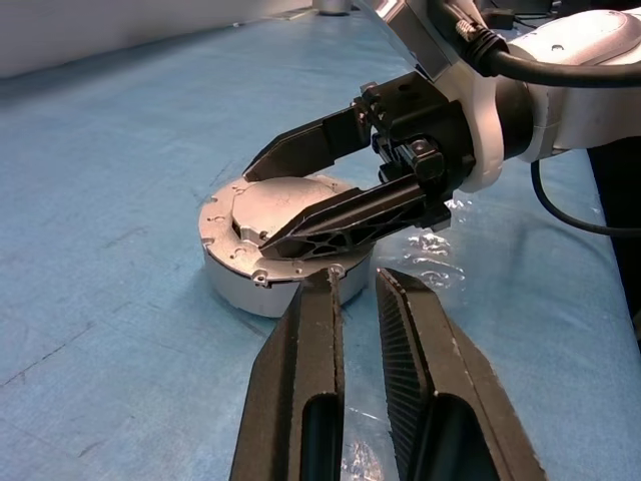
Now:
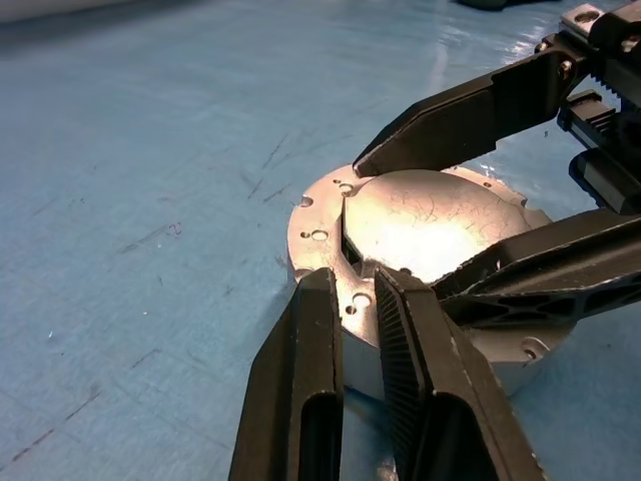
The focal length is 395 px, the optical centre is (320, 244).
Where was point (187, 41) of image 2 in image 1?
[157, 86]
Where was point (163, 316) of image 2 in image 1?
[133, 283]
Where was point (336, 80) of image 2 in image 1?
[276, 115]
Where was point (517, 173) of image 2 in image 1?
hidden
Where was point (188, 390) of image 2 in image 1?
[148, 322]
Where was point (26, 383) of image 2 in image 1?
[46, 322]
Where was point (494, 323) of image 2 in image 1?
[315, 263]
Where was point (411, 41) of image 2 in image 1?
[345, 78]
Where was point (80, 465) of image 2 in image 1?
[82, 360]
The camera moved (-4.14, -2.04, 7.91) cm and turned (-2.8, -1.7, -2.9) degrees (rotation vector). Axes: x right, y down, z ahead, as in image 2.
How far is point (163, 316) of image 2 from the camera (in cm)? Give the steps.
In image 1: (133, 283)
Lens distortion: small
Without the rotation = (133, 283) rotated by (2.8, 1.7, 2.9) degrees = (146, 254)
Shift in y = 254 - 316 = -62 px
Pixels from centre = 254 - 244 = 10 px
Depth = (focal length × move down - pixels from centre × move ahead) / shift = (395 × (-2.04) - 10 × 7.91) / (-62) = (-805.8 - 79.1) / (-62) = -884.9 / (-62) = 14.3 cm
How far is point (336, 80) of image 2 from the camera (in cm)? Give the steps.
In image 1: (276, 115)
Lens distortion: small
Without the rotation = (276, 115) rotated by (2.8, 1.7, 2.9) degrees = (294, 92)
Shift in x = 294 - 336 = -42 px
Pixels from centre = 294 - 320 = -26 px
Depth = (focal length × move right - pixels from centre × move ahead) / shift = (395 × (-4.14) - (-26) × 7.91) / (-42) = (-1635.3 - (-205.66)) / (-42) = -1429.64 / (-42) = 34.0 cm
